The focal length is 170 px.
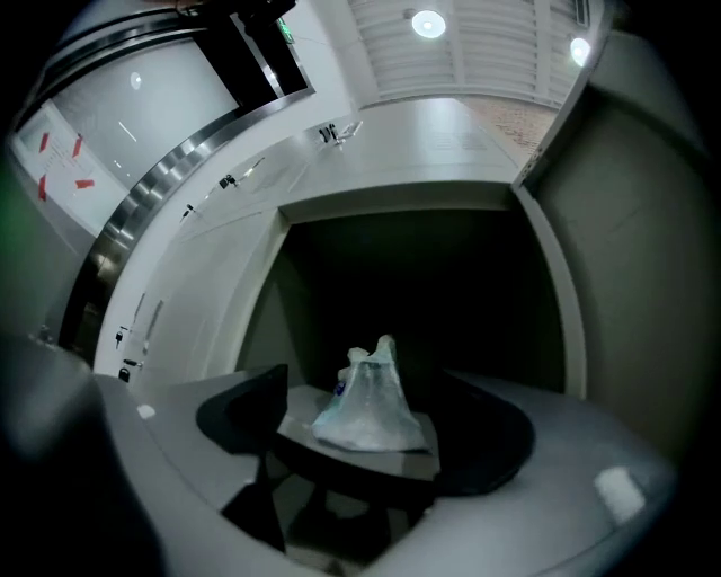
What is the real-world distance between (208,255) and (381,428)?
0.29m

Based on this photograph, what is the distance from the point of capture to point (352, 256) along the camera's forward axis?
23.9 cm

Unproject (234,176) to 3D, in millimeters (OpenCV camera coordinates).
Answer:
(-406, -355, 421)

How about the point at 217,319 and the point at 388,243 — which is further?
the point at 388,243

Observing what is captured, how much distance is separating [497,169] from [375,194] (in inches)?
4.78

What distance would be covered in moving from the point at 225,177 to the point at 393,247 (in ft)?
1.43

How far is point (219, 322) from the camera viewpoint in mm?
128

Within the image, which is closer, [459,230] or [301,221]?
[459,230]

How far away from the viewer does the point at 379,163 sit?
0.17 metres

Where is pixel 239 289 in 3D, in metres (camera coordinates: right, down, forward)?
(-0.115, 0.003, 0.143)

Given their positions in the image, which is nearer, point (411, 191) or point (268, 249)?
point (411, 191)

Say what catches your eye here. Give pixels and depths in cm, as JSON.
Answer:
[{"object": "bag", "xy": [371, 409], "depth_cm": 10.3}]

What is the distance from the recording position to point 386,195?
14.8cm

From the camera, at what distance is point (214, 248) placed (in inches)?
7.86

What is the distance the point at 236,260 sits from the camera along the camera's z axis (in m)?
0.16

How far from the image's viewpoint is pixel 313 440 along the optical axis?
4.11 inches

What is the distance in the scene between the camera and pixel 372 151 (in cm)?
18.8

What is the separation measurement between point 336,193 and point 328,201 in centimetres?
1.3
